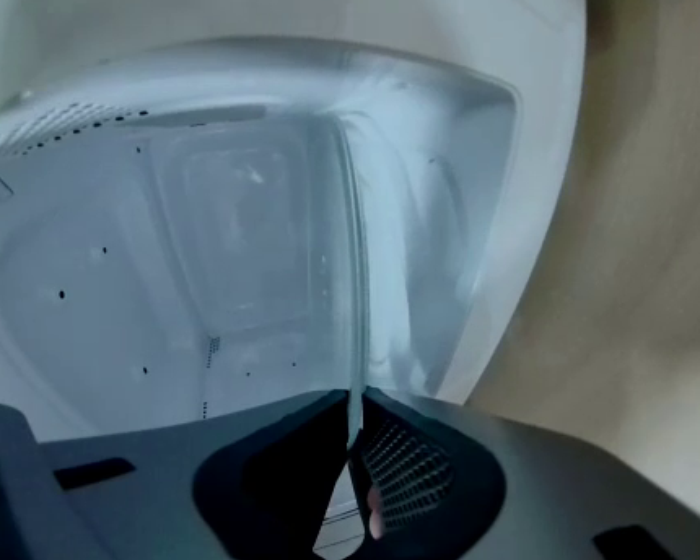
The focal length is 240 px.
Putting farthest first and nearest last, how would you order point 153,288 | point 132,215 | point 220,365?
point 220,365
point 153,288
point 132,215

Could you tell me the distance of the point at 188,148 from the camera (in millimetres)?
189

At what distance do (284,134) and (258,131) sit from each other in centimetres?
2.5

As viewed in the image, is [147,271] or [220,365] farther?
[220,365]

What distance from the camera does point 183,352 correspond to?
0.249m

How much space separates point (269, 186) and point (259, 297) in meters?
0.161

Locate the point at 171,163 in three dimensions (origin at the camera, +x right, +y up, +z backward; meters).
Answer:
(-0.169, 0.108, -0.190)

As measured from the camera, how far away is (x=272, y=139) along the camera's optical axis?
0.210 meters

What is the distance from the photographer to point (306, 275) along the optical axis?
1.094 ft

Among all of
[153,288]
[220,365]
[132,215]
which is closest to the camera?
[132,215]

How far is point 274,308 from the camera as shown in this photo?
35.4cm

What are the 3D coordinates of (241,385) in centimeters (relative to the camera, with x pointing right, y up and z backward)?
(-14.2, -13.9, -29.7)

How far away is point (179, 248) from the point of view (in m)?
0.235

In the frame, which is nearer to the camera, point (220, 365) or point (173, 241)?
point (173, 241)

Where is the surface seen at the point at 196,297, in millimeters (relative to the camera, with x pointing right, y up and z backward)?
(-203, -24, -296)

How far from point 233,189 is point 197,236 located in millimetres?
77

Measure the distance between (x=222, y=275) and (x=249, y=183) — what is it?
5.28 inches

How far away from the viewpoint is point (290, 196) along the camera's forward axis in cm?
26.0

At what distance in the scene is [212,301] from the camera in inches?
12.42

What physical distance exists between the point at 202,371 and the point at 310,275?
0.190 meters

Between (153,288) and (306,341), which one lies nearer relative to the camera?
(153,288)

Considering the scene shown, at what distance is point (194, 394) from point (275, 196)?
241 mm

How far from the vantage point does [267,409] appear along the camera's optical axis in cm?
8.1
